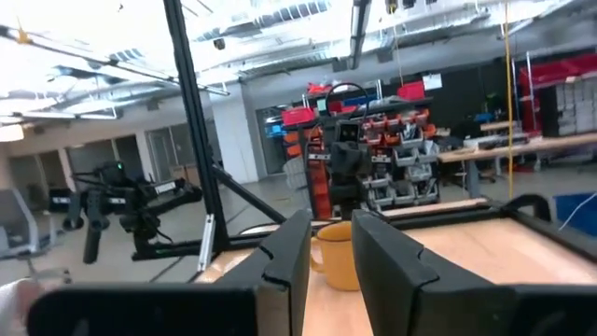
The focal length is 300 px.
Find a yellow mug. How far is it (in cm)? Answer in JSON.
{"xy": [339, 281], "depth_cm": 51.4}
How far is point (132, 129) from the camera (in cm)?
523.5
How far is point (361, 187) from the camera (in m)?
0.754
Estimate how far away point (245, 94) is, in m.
5.596
